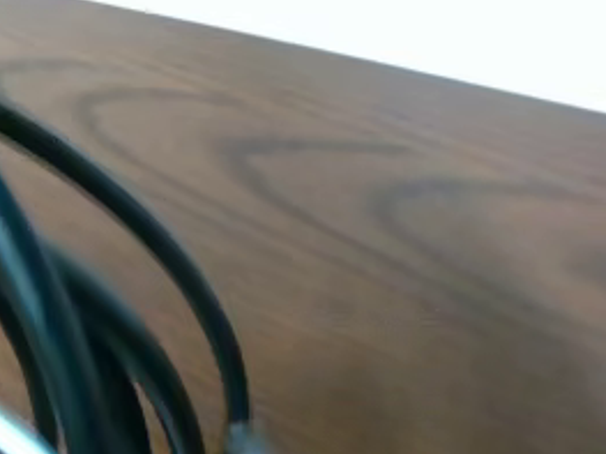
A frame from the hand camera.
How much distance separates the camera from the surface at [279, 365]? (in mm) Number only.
348
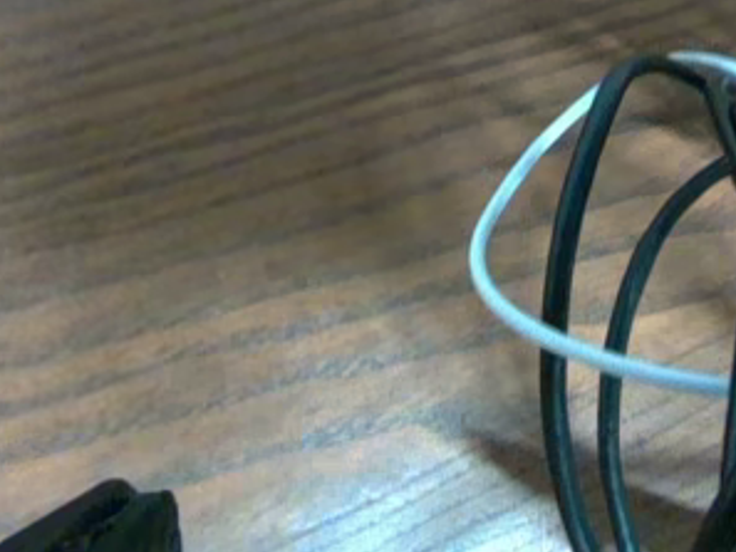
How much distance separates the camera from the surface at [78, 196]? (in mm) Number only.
195
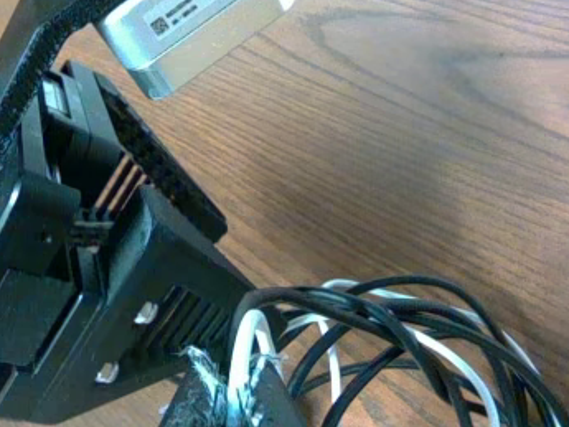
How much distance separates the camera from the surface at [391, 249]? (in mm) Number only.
314
